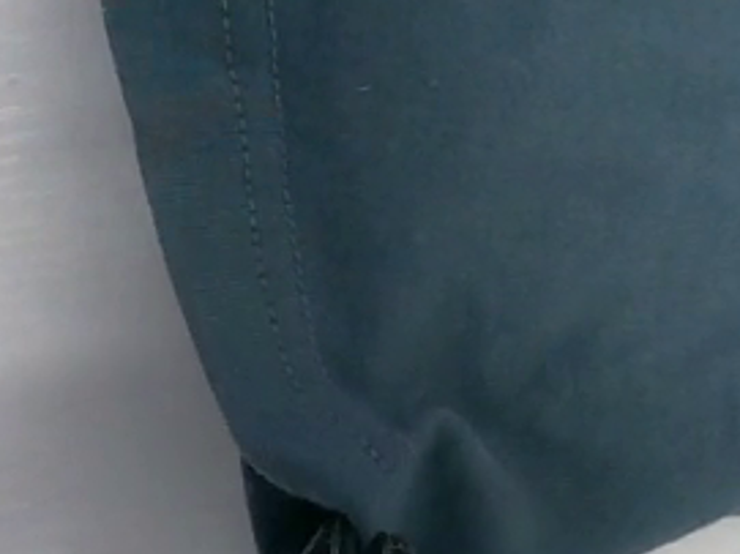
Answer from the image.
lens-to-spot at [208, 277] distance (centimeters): 15
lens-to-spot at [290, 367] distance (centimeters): 15
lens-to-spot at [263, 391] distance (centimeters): 15
